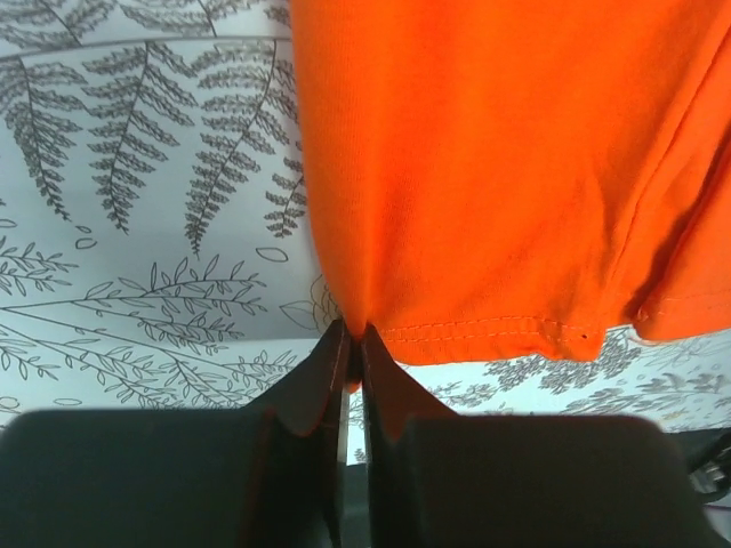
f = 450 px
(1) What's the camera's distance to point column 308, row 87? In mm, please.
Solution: 92 millimetres.
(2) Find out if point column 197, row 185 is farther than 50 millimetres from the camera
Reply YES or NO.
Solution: YES.
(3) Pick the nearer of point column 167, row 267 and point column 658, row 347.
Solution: Point column 167, row 267.
